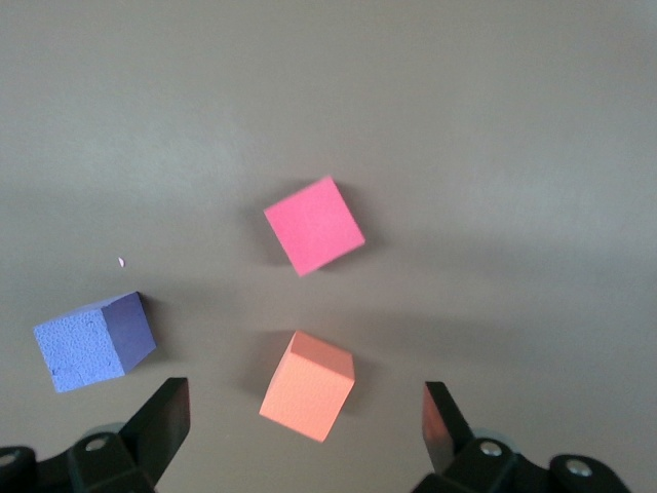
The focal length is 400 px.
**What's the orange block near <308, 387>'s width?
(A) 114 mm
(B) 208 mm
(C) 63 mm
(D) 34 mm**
C

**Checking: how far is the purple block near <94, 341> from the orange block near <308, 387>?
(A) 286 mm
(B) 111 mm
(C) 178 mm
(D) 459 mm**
C

